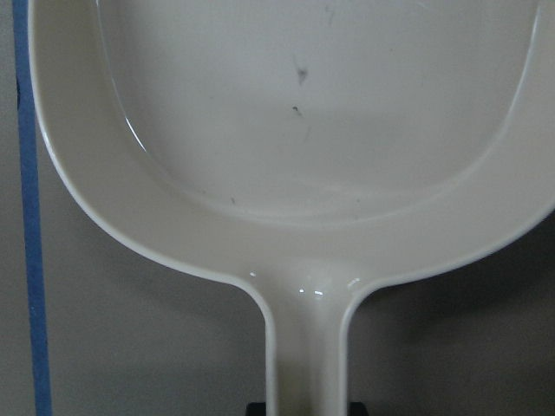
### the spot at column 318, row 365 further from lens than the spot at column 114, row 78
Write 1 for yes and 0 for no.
0

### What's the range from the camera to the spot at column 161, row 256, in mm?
150 mm

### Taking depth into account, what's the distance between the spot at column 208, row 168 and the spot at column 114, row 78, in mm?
65 mm

